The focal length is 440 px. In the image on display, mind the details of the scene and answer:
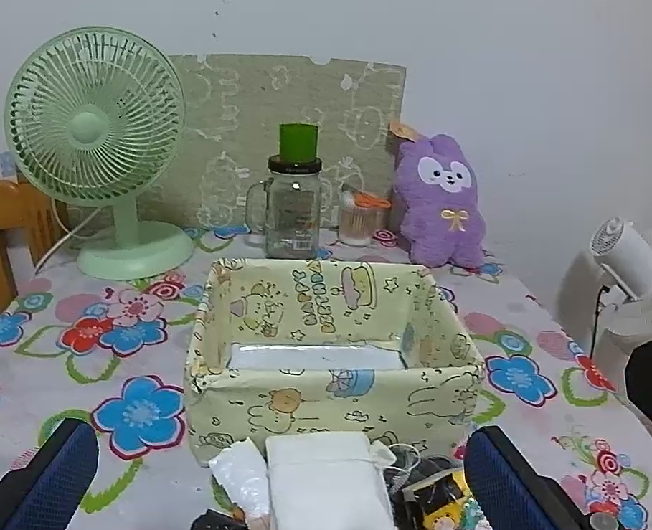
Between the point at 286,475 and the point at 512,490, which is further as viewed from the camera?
the point at 286,475

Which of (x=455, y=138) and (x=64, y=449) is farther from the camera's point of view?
(x=455, y=138)

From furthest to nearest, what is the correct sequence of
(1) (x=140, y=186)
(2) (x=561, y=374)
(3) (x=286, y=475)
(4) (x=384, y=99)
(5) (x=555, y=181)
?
(5) (x=555, y=181) > (4) (x=384, y=99) > (1) (x=140, y=186) > (2) (x=561, y=374) > (3) (x=286, y=475)

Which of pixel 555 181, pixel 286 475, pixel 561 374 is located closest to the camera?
pixel 286 475

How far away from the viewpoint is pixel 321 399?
0.869 ft

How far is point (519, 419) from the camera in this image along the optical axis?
364 millimetres

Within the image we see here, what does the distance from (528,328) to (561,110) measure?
0.479 m

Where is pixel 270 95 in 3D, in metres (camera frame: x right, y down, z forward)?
(-0.082, -0.266, 0.650)

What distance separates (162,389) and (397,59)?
591mm

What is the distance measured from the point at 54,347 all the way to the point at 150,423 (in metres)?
0.162

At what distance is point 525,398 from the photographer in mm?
391

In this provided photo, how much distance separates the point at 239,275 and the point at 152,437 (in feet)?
0.521

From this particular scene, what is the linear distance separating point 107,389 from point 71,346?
0.287 ft

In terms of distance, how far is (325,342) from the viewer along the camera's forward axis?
41.8 cm

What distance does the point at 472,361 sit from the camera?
29.0 centimetres

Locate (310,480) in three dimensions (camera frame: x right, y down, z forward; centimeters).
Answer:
(-0.7, 12.4, 23.3)

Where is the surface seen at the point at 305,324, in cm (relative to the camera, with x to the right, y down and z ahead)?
(-1.9, 5.5, 40.9)

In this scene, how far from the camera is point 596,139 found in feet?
2.507

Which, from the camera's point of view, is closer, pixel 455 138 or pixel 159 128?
pixel 159 128

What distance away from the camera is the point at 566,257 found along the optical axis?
0.872 metres

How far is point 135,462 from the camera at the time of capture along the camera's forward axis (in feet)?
0.939

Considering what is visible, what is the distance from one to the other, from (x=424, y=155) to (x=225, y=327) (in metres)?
0.441

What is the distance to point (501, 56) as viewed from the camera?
0.671 meters
